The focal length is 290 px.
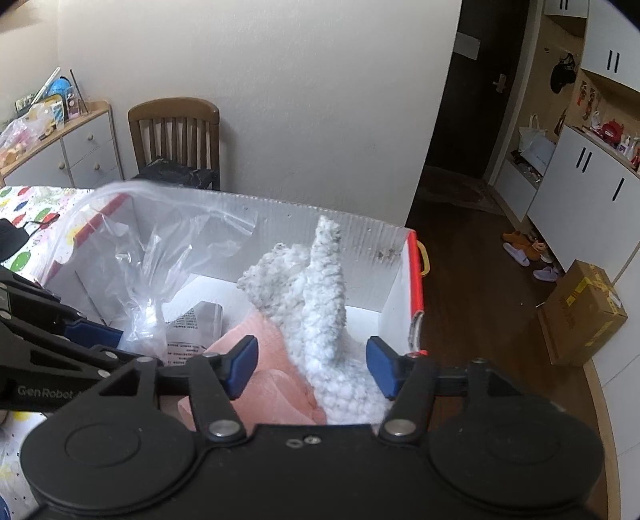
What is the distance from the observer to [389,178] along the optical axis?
106.8cm

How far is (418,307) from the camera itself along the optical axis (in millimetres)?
176

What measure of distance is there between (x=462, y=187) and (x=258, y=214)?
2566 mm

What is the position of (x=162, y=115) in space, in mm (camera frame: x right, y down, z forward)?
(-576, -598, 916)

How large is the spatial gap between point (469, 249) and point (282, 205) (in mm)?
1767

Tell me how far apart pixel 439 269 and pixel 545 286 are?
2.762 ft

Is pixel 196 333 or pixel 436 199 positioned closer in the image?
pixel 196 333

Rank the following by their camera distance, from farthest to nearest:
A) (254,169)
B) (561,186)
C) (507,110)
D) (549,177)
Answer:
(507,110) → (549,177) → (561,186) → (254,169)

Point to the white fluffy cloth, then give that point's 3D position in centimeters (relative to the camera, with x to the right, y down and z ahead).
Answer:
[320,296], at (0.3, 1.2, 14.6)

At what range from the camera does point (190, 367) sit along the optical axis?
0.086 metres

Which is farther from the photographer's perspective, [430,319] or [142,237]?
[430,319]

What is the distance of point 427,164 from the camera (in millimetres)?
2458

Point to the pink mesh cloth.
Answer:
[261, 353]

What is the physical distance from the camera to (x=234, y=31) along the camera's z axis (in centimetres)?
72.9

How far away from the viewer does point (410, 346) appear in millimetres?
169

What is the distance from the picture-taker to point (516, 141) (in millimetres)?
2004

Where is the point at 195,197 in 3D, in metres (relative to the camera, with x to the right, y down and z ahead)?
(-0.108, -0.068, 0.252)

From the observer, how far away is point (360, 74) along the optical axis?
0.814 metres

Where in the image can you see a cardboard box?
(580, 312)

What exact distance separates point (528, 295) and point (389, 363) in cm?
185.5
